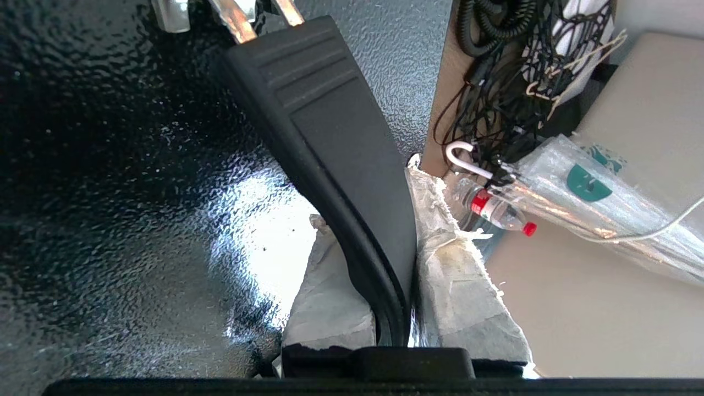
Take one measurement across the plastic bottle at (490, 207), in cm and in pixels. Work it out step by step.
Actual size ≈ 20.9 cm
Endpoints: (456, 186), (533, 234)
Apparent size = sqrt((533 - 456)^2 + (234 - 186)^2) = 91 px
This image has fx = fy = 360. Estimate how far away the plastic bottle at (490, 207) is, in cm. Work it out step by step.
Distance from the camera = focal length * actual size / apparent size = 360 * 20.9 / 91 = 82.7 cm
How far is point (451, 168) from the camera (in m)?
0.825
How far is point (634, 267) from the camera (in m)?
0.747
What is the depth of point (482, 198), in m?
0.839
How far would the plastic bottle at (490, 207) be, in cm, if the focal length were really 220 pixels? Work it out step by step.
Distance from the camera = focal length * actual size / apparent size = 220 * 20.9 / 91 = 50.5 cm
